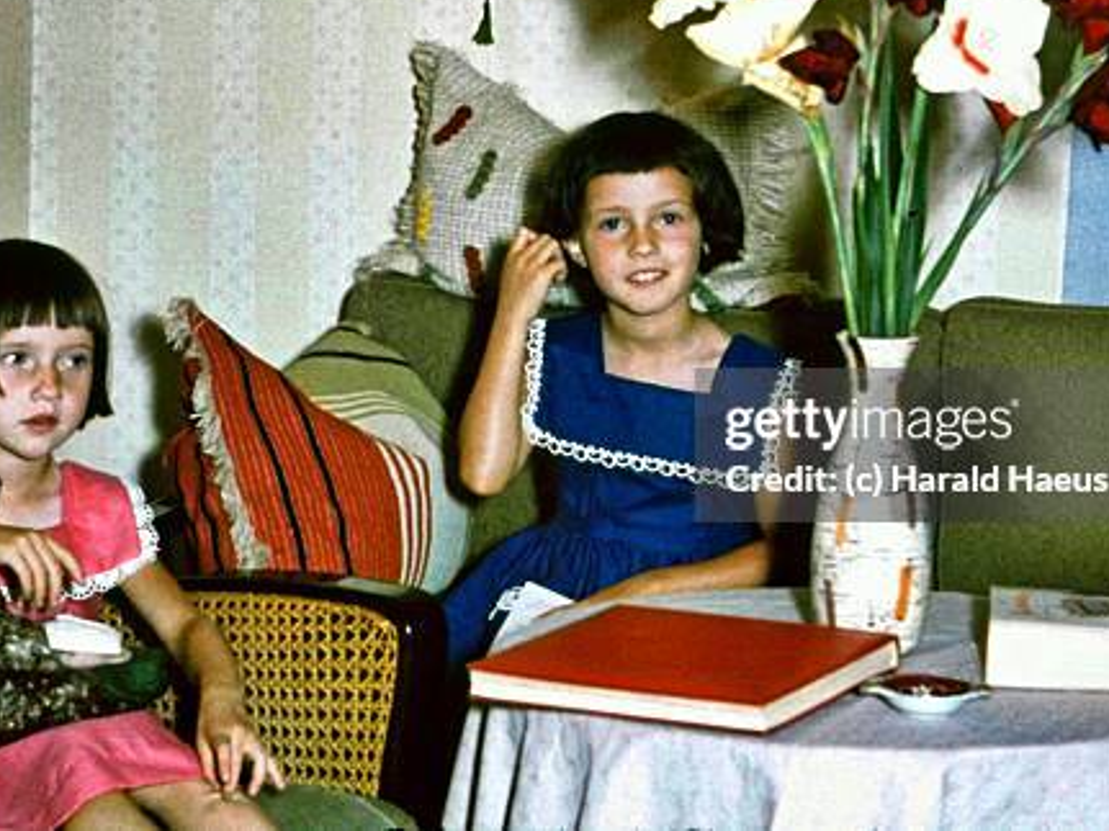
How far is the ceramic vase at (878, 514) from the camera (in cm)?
184.4
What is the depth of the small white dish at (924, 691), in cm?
167.6
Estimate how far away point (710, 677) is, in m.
1.683
